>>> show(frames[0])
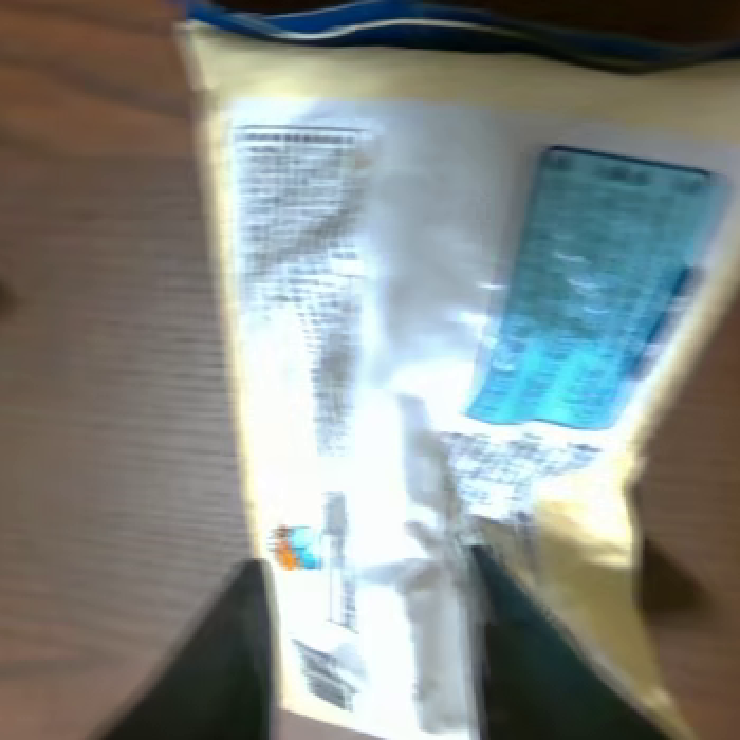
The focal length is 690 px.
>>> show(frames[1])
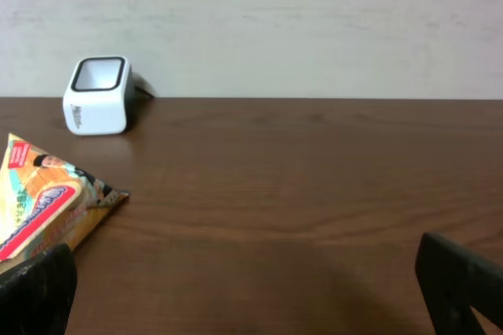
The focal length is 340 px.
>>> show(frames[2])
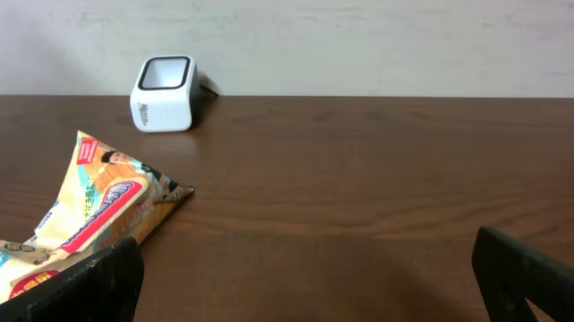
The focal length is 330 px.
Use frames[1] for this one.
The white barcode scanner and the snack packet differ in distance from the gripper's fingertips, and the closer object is the snack packet.
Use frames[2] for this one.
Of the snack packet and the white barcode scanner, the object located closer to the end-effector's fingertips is the snack packet.
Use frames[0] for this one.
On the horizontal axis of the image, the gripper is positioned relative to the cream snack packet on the left.
